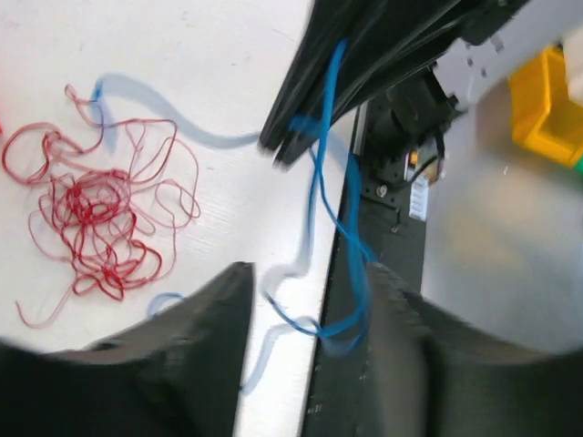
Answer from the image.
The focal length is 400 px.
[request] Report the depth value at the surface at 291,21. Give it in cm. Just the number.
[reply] 58.6
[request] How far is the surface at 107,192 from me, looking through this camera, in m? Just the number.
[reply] 0.427
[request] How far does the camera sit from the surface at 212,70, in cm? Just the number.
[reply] 51.4
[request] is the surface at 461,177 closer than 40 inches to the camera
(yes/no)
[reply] yes
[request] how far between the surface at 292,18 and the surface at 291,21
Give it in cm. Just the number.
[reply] 0.6
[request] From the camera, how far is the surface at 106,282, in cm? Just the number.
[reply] 40.2
